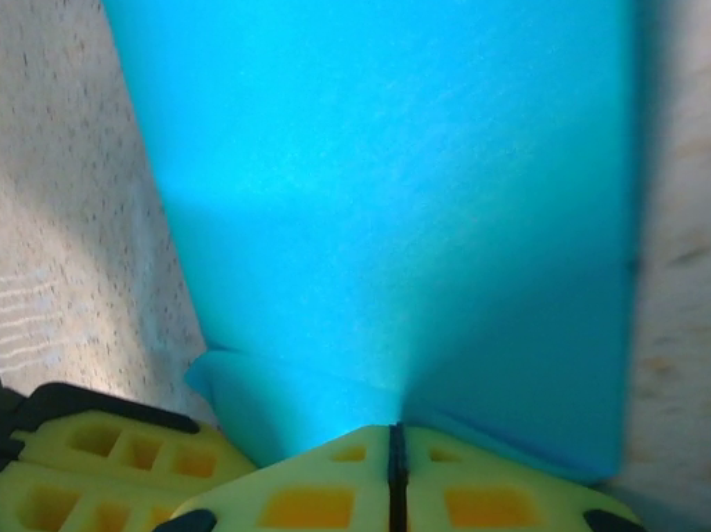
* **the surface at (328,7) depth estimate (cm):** 8
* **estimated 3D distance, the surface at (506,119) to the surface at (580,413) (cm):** 4
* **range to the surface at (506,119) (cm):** 7
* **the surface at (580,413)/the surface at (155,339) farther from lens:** surface at (155,339)
